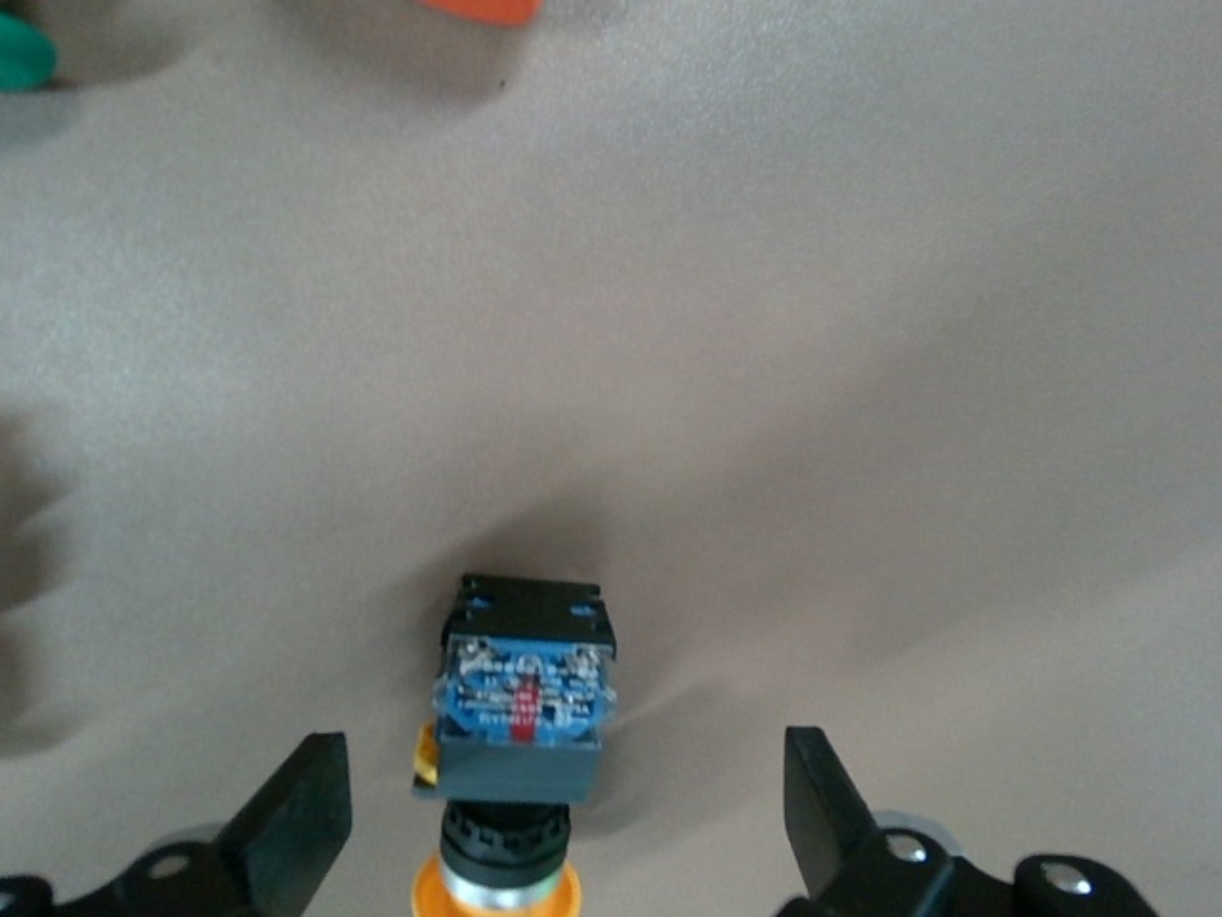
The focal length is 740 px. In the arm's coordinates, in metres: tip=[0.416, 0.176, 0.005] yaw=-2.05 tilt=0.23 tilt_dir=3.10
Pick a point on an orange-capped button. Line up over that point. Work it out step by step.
Orange-capped button: pixel (518, 688)
Spot straight below the gripper: (570, 746)
Gap right in the image ≈ -0.011 m
Gap up in the image ≈ 0.020 m
Image right, in the arm's axes = (cos(yaw), sin(yaw)) = (cos(-2.05), sin(-2.05)) = (-0.461, -0.887)
Image up, in the arm's axes = (-sin(yaw), cos(yaw)) = (0.887, -0.461)
Move = gap right · image right + gap up · image up = -0.011 · (-0.461, -0.887) + 0.020 · (0.887, -0.461) = (0.023, 0.001) m
New position = tip + move = (0.416, 0.176) + (0.023, 0.001) = (0.439, 0.177) m
Length of the move = √(0.023² + 0.001²) = 0.023 m
Lined up before moving (within 0.02 m)? 0.023 ≥ 0.02, so no
